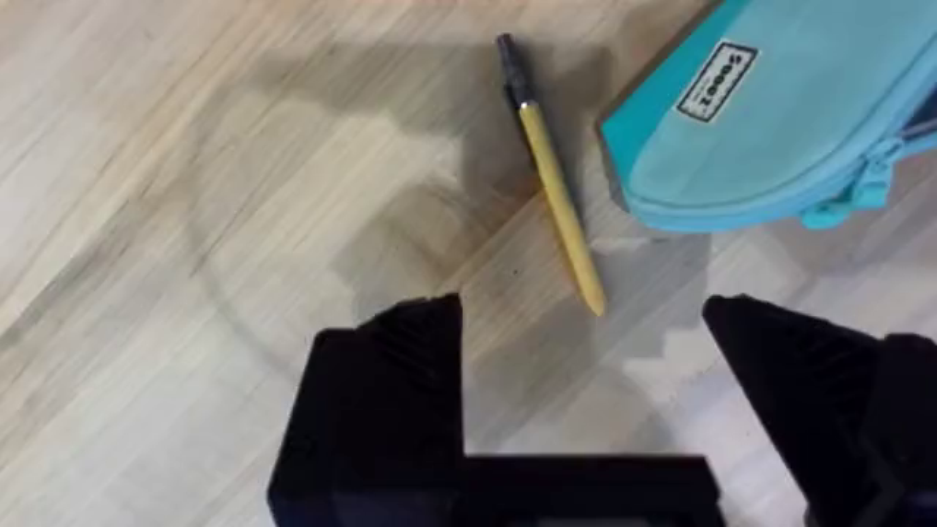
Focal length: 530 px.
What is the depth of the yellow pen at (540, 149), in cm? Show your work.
Actual size ≈ 14.6 cm
Edge pixels: (501, 34), (596, 314)
Apparent size = √((596 − 501)² + (314 − 34)²) = 296 px
Depth = focal length × actual size ÷ apparent size = 530 × 14.6 ÷ 296 = 26.1 cm
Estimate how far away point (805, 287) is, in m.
0.290
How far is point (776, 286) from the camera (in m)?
0.289
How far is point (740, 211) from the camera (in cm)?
19.5
